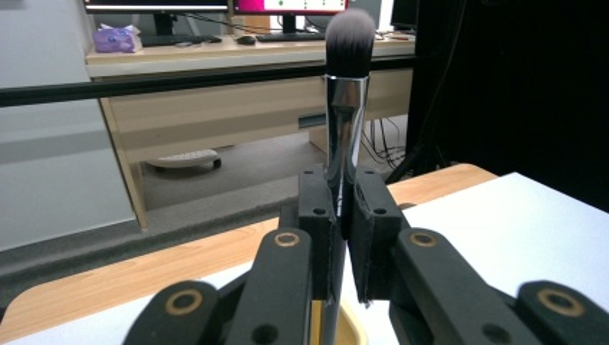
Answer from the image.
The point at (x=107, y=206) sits 129cm from the camera.
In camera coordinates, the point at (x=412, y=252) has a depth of 7cm.
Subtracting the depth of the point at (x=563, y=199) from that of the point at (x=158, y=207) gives 103cm.
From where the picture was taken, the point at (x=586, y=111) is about 108cm away.
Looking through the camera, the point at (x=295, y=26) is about 174cm away.
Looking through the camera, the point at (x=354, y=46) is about 8cm away.
